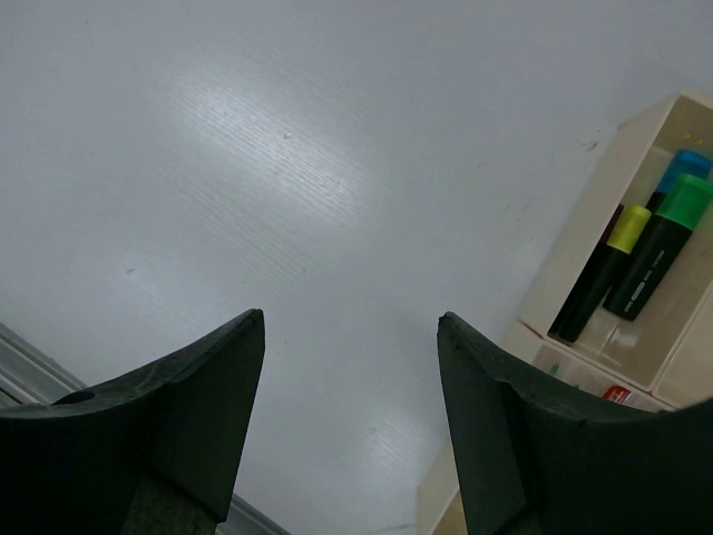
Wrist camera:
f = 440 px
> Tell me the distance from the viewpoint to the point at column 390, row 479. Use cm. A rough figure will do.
~36 cm
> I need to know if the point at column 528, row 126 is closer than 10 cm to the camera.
no
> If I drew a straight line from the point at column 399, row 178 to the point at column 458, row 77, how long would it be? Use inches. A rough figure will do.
~3 in
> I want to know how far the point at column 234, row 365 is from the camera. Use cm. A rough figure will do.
~12 cm
